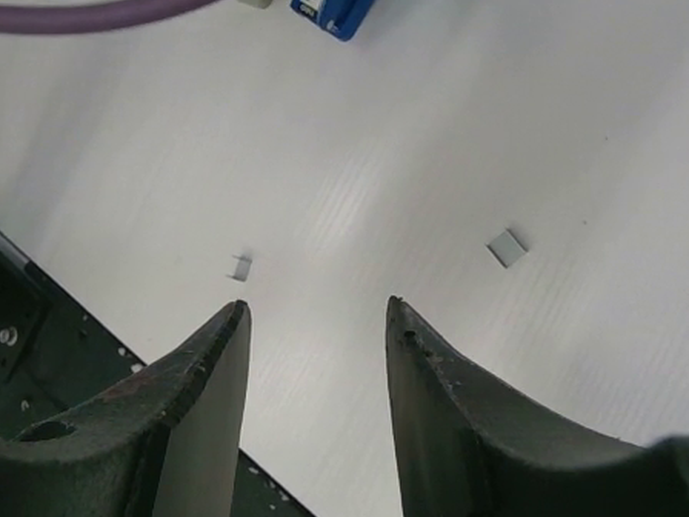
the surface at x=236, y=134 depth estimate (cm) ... 38.0
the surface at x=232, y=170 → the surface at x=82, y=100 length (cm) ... 17.0
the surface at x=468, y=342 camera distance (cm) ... 29.3
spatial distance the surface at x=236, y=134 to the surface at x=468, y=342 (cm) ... 19.5
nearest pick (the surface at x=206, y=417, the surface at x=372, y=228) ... surface at x=206, y=417
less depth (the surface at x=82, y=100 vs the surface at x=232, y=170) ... surface at x=232, y=170
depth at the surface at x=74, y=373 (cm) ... 40.8
